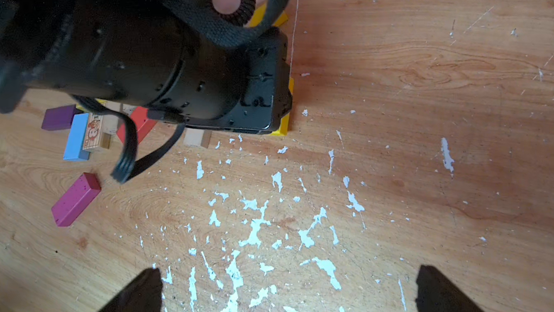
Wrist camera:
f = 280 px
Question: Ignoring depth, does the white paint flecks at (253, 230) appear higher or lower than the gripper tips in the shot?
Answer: higher

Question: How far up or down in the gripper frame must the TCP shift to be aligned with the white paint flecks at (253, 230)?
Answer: down by 0.129 meters

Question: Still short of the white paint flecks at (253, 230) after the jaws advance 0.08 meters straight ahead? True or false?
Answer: true

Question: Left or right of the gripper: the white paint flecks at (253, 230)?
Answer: left

